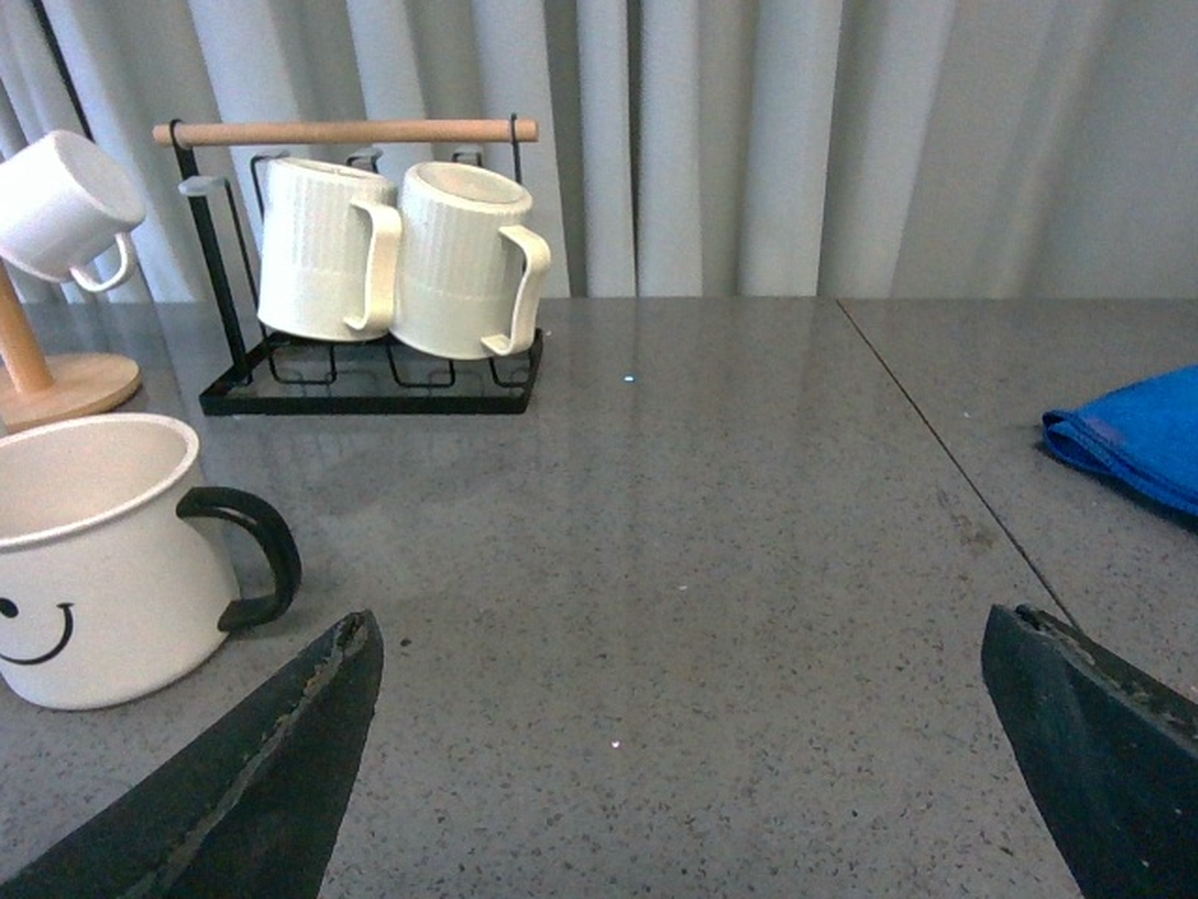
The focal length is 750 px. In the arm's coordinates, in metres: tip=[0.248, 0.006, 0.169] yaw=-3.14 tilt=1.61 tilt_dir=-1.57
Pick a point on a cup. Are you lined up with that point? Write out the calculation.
Cup: at (118, 581)
Where the gripper would land if lowered vertically: below the picture
Error right in the picture: about -0.184 m
Error up in the picture: about 0.134 m
Picture right, in the arm's axes = (cos(yaw), sin(yaw)) = (cos(-3.14), sin(-3.14)) = (-1.000, -0.002)
Picture up, in the arm's axes = (-sin(yaw), cos(yaw)) = (0.002, -1.000)
Move = error right * picture right + error up * picture up = -0.184 * (-1.000, -0.002) + 0.134 * (0.002, -1.000) = (0.184, -0.134) m
Goal = tip + move = (0.248, 0.006) + (0.184, -0.134) = (0.432, -0.128) m
Distance to move = sqrt(0.184^2 + (-0.134)^2) = 0.228 m
Lined up (within 0.02 m)? 0.228 >= 0.02, so no
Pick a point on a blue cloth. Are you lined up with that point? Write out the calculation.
Blue cloth: at (1133, 435)
Where the gripper would land if lowered vertically: below the picture
Error right in the picture: about 0.277 m
Error up in the picture: about 0.285 m
Picture right, in the arm's axes = (cos(yaw), sin(yaw)) = (cos(-3.14), sin(-3.14)) = (-1.000, -0.002)
Picture up, in the arm's axes = (-sin(yaw), cos(yaw)) = (0.002, -1.000)
Move = error right * picture right + error up * picture up = 0.277 * (-1.000, -0.002) + 0.285 * (0.002, -1.000) = (-0.276, -0.286) m
Goal = tip + move = (0.248, 0.006) + (-0.276, -0.286) = (-0.028, -0.280) m
Distance to move = sqrt((-0.276)^2 + (-0.286)^2) = 0.397 m
Lined up (within 0.02 m)? 0.397 >= 0.02, so no
